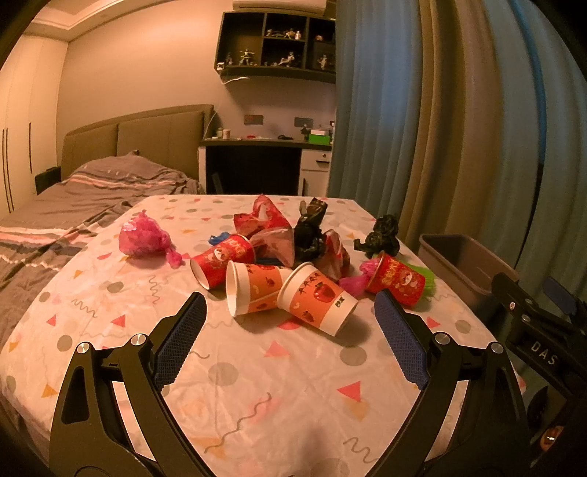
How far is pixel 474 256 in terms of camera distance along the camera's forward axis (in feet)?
1.50

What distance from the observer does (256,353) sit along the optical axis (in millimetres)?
222

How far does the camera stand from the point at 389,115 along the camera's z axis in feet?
2.41

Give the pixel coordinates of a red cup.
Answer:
(224, 258)

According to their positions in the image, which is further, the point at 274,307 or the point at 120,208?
the point at 120,208

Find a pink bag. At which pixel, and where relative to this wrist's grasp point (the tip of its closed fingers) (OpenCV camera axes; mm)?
(142, 238), offset (-259, -27, 201)

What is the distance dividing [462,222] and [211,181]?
5.207ft

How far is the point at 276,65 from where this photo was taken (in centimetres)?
144.5

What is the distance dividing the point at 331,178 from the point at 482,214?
1108 millimetres

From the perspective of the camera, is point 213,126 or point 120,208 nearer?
point 120,208

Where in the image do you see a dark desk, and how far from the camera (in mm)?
(257, 165), 1661 mm

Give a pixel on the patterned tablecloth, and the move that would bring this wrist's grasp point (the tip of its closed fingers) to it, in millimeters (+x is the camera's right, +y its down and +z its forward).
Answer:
(257, 371), offset (-34, 109, 70)

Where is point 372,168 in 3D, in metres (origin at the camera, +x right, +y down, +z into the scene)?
(0.367, -0.292, 0.918)

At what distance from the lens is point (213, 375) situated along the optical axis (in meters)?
0.19

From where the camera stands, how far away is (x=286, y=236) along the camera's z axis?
27.5 cm

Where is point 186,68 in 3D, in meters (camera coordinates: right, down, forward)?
(-0.954, -1.514, 1.461)

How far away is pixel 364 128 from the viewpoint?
985mm

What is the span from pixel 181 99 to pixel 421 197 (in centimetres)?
205.1

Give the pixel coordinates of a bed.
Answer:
(73,205)

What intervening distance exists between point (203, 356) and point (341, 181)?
1.28m

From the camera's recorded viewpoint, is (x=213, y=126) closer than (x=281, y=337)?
No

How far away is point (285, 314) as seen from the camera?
0.28 metres
